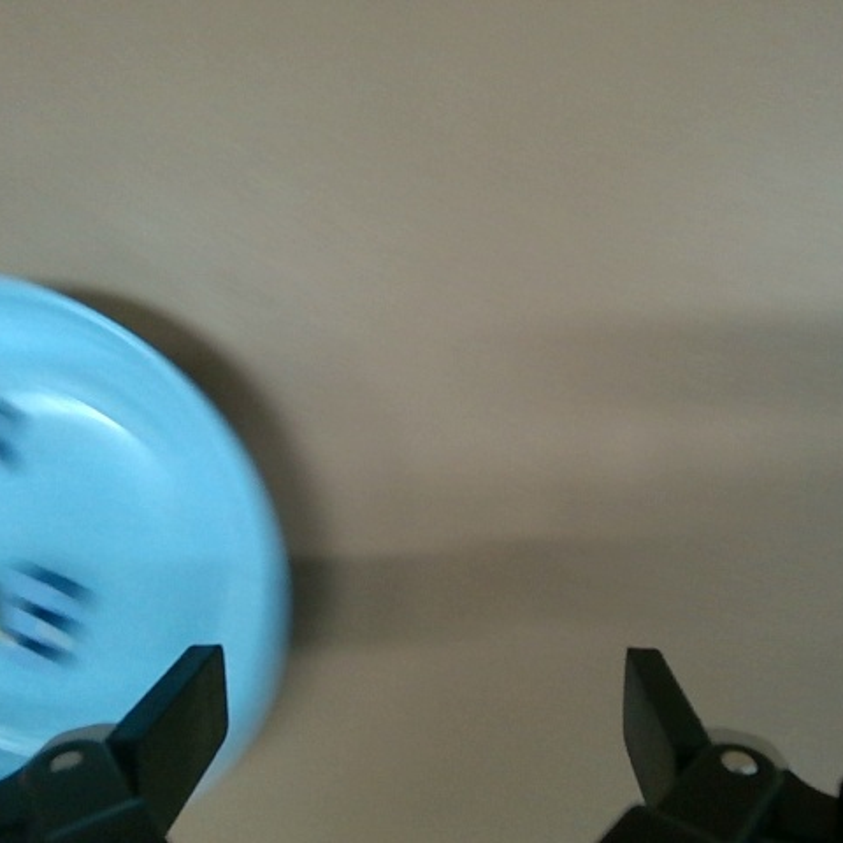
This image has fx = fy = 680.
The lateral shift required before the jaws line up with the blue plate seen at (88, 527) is 13 cm left.
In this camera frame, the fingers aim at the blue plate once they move up.
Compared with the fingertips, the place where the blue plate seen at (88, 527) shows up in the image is higher.
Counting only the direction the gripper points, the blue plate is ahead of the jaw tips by 9 cm.
